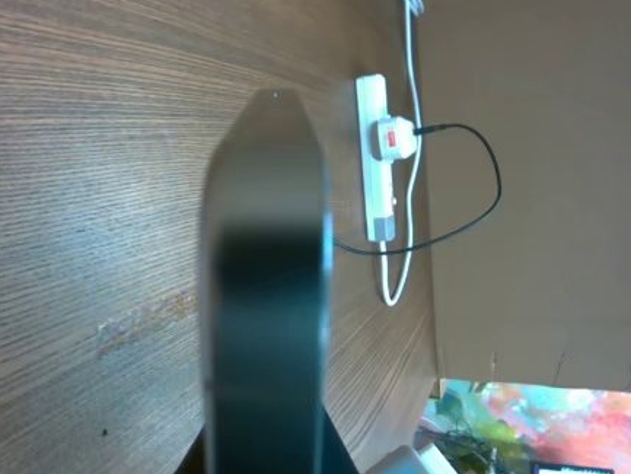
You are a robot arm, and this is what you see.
Question: Tell me the distance between the camera and the surface at (95, 10). I need it in centimeters. A rough figure will do. Write numbers in words.
Answer: twenty-two centimetres

Question: From where this photo was taken, how far away is the surface at (337, 292) (centimeters)? A rough figure will do. Write numbers in words.
Answer: forty-nine centimetres

Question: Work out how far the surface at (375, 414) is from the camera's viewpoint. I need it in centimeters. A rough figure will do. Write numbers in words.
Answer: sixty-one centimetres

Question: Is the surface at (599, 454) more in the foreground than the surface at (283, 70)? Write 1 for yes and 0 for no.
Answer: 0

